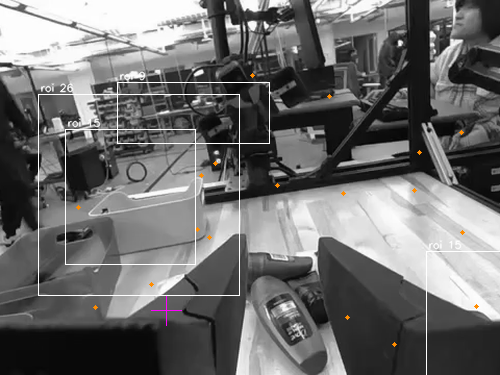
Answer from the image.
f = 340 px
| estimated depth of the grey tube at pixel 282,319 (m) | 0.280 |
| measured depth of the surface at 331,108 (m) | 0.727 |
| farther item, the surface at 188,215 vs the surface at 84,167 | surface at 84,167 |
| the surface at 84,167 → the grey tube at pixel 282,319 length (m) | 3.397 |
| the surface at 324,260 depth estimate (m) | 0.097 |
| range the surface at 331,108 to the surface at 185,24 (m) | 3.393 |
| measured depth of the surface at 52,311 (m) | 0.382 |
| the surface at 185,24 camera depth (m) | 3.606 |
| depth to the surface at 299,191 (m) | 0.543 |
